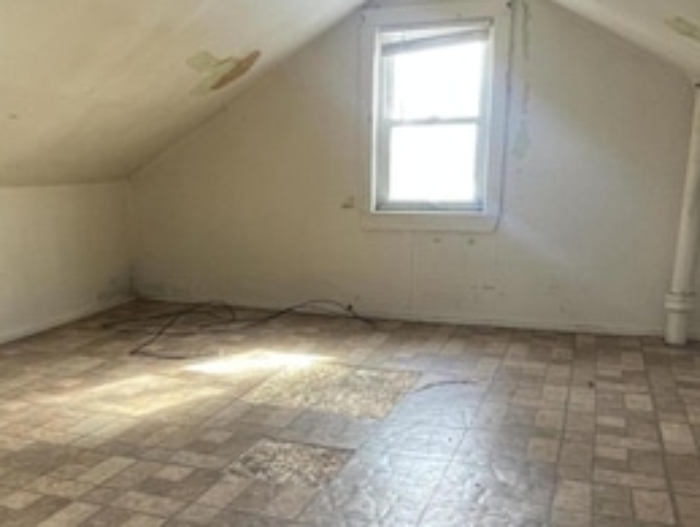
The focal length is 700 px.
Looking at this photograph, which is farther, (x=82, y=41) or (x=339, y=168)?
(x=339, y=168)

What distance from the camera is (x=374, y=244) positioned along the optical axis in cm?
532

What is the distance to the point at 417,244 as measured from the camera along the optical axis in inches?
206

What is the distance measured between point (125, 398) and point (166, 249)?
2538 mm

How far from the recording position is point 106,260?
5.66 m

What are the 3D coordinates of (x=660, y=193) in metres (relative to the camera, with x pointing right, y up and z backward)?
(1.99, 0.41, -4.69)

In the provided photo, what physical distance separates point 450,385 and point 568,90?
2241 mm

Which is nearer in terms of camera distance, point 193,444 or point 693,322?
point 193,444

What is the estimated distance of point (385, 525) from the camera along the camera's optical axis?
2229 millimetres

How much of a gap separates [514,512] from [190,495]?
1.15 m

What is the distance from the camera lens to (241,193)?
5.60 m

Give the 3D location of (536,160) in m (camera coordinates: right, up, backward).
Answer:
(1.25, 0.66, -4.93)

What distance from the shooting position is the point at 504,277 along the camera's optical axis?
5047mm

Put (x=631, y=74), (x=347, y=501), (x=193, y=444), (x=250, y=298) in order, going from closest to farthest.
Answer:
(x=347, y=501) < (x=193, y=444) < (x=631, y=74) < (x=250, y=298)

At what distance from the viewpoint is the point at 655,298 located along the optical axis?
477 centimetres

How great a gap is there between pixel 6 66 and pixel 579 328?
384 cm

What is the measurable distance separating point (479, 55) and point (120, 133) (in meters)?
2.53

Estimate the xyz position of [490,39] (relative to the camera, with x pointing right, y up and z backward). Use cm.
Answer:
(92, 146, -497)

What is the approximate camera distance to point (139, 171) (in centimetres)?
587

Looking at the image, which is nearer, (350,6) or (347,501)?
(347,501)

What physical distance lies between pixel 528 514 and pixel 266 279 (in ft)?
11.9

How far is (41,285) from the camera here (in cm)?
497

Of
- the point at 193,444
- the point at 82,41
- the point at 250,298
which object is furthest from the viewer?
the point at 250,298
